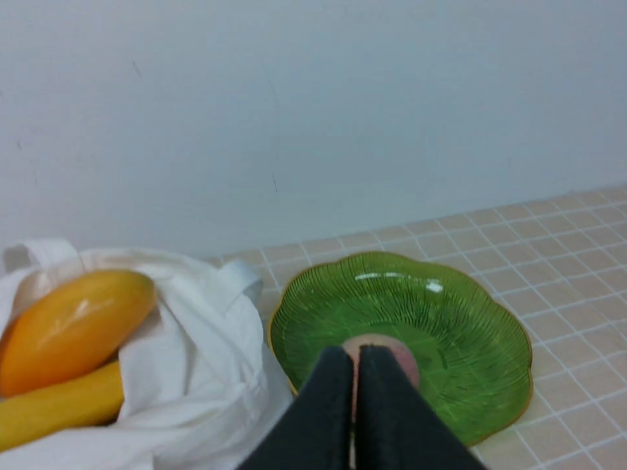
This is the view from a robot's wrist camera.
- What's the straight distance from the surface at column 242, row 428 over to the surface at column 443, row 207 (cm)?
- Approximately 48 cm.
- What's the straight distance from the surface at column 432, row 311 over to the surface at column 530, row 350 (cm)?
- Approximately 11 cm.
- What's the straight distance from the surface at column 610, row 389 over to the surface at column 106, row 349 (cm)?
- Approximately 46 cm.
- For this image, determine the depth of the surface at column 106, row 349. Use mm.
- Its depth is about 410 mm.
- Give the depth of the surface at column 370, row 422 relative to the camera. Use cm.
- It's about 9 cm away.
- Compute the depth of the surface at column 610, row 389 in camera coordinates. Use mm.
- Close to 565 mm.
